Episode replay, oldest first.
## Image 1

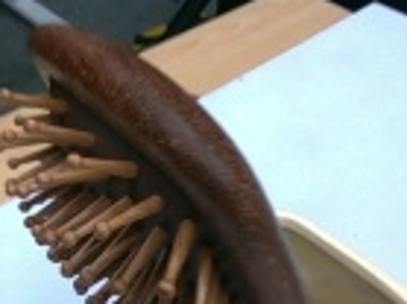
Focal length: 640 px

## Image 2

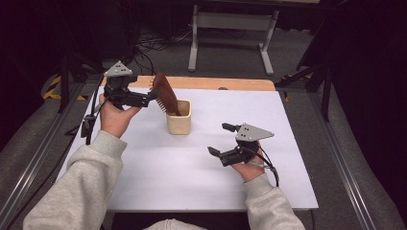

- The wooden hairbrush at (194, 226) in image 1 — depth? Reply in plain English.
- It's about 11.7 centimetres away.
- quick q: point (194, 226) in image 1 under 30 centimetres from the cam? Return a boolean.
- True
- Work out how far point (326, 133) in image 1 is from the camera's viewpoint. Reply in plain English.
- 48.8 centimetres from the camera.
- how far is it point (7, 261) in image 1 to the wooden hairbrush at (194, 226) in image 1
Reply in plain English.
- It's about 27.3 centimetres.
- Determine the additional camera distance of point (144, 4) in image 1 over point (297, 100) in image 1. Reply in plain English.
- Around 145.1 centimetres, I think.
